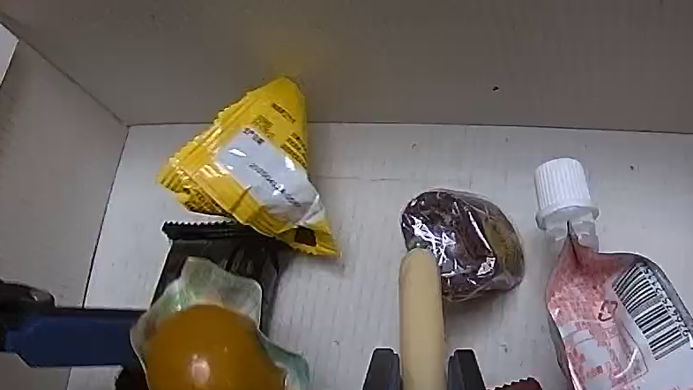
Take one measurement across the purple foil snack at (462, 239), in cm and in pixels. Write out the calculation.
Physical span ≈ 4.0 cm
Endpoints: (426, 191), (502, 293)
Span in the image = √((502 - 426)² + (293 - 191)²) = 127 px
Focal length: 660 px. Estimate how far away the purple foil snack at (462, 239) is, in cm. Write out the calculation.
Depth = focal length · physical span / span in the image = 660 · 4.0 / 127 = 20.8 cm
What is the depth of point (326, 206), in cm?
24.9
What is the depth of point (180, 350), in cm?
16.9
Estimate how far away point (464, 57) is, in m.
0.204
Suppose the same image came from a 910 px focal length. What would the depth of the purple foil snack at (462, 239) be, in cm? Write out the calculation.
Depth = focal length · physical span / span in the image = 910 · 4.0 / 127 = 28.7 cm
